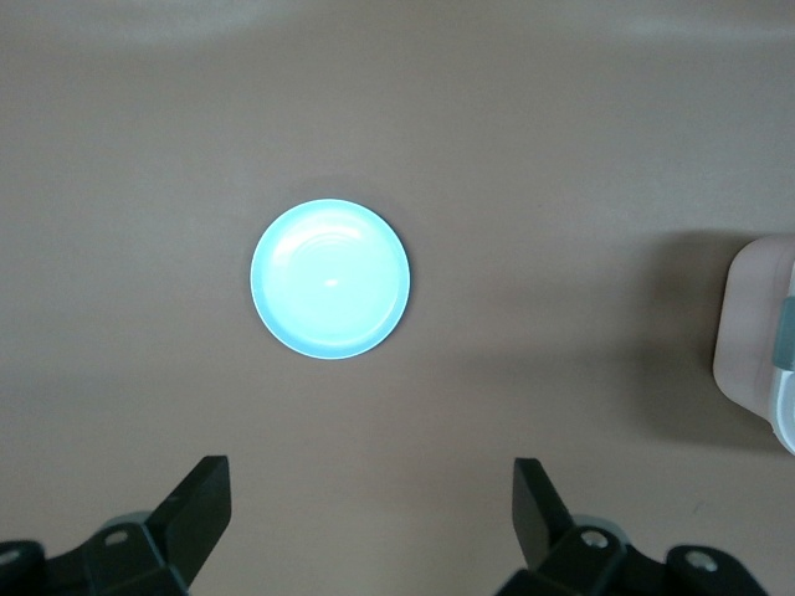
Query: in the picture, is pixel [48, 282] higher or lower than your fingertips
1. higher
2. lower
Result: 1. higher
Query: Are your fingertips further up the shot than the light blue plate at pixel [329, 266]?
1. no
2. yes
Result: 1. no
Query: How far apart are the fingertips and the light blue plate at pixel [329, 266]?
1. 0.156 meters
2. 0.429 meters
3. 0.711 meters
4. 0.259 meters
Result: 2. 0.429 meters
